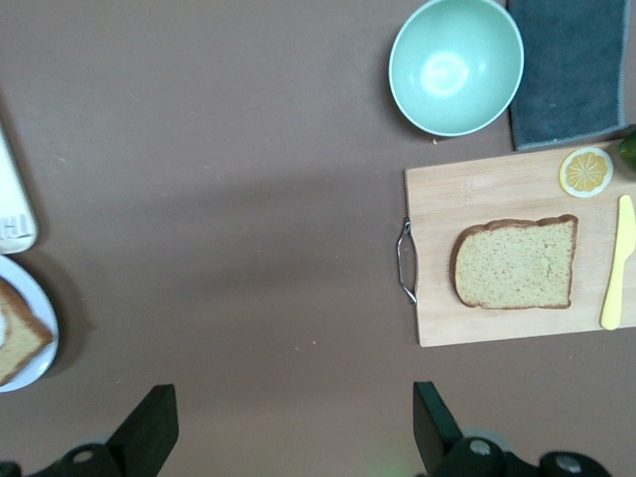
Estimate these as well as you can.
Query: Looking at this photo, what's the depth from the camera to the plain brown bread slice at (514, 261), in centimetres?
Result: about 48.8 centimetres
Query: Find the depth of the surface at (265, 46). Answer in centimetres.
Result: about 45.3 centimetres
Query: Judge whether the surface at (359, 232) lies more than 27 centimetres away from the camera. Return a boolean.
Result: true
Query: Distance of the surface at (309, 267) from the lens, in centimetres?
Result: about 52.1 centimetres
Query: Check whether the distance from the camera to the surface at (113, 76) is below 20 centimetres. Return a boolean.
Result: false
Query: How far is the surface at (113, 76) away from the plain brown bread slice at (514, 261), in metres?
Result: about 0.527 metres
